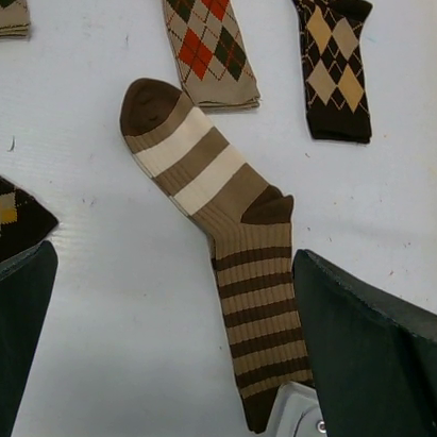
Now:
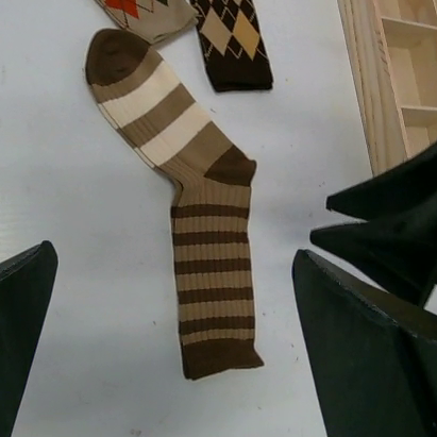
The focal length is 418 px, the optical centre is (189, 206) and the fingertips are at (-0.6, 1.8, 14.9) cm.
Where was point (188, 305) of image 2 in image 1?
[242, 358]
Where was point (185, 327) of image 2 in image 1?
[242, 380]
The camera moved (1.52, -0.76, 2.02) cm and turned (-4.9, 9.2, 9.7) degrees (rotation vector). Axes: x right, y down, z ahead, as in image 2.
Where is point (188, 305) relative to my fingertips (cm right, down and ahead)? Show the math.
Same point in image 1: (242, 358)
Lens distortion: small
Without the rotation = (242, 358) rotated by (4.9, -9.2, -9.7) degrees = (195, 312)
Disparity in x = 195 − 188 = 7 px, too small to triangulate
Estimated depth ≈ 35.4 cm
Right of the camera = (x − centre x) × depth ÷ focal length = (188 − 189) × 35.4 ÷ 418 = -0.1 cm
Down from the camera = (y − centre y) × depth ÷ focal length = (305 − 206) × 35.4 ÷ 418 = 8.4 cm
From the fingertips = (right, down, depth) − fingertips = (-0.1, 8.4, 35.4) − (-0.6, 1.8, 14.9) = (0.5, 6.6, 20.5) cm
Is that point where the fingertips would close? no
